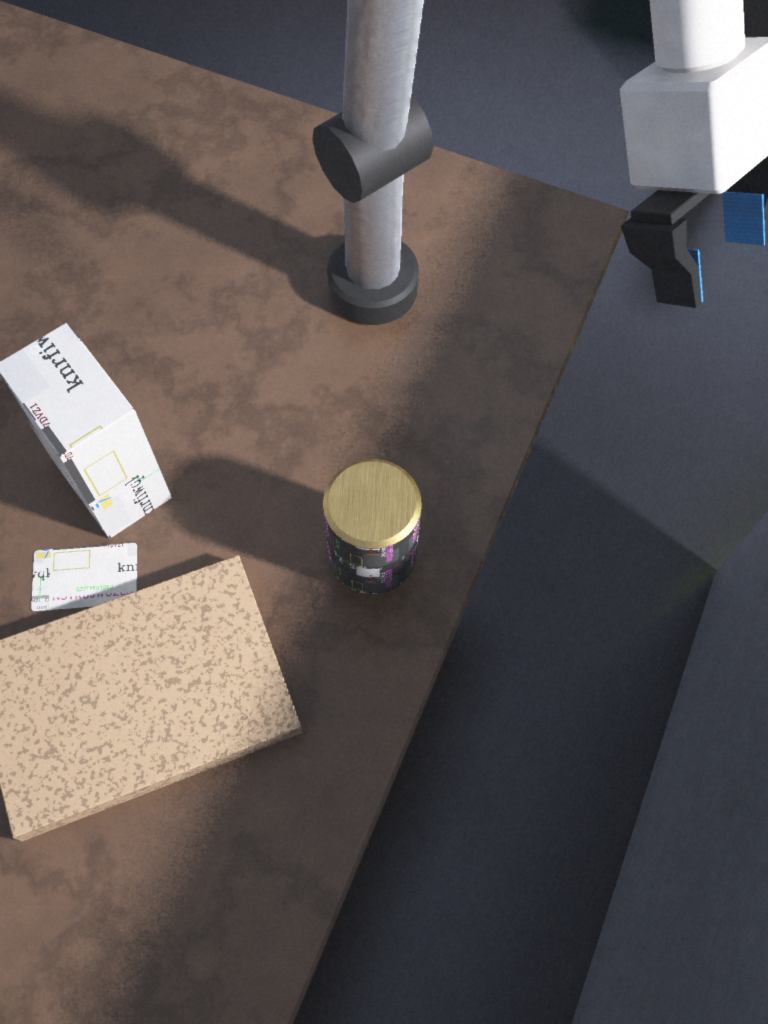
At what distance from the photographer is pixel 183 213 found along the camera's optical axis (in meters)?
1.033

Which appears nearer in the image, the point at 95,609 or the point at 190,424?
the point at 95,609

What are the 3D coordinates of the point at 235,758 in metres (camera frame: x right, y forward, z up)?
(-0.115, 0.818, -0.191)

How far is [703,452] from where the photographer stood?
1.745 meters

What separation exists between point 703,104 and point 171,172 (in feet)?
2.255

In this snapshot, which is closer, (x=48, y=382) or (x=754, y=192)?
(x=754, y=192)

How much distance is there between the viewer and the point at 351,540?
2.554ft

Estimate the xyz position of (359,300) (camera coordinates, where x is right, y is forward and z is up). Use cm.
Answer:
(-2.2, 95.2, 19.1)

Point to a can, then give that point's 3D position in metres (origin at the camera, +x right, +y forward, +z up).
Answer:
(372, 525), at (-0.009, 0.781, -0.010)

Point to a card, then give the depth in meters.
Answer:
(83, 576), 0.879 meters

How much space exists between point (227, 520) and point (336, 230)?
32.0 centimetres

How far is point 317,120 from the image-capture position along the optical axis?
1.082 meters

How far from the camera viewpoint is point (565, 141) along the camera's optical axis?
201.1 centimetres

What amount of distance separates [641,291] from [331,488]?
124.6 cm

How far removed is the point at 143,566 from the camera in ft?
2.900

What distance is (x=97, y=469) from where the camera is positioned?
0.797 m

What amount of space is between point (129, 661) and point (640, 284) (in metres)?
1.346

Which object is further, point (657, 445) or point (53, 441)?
point (657, 445)

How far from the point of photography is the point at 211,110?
1.087 metres
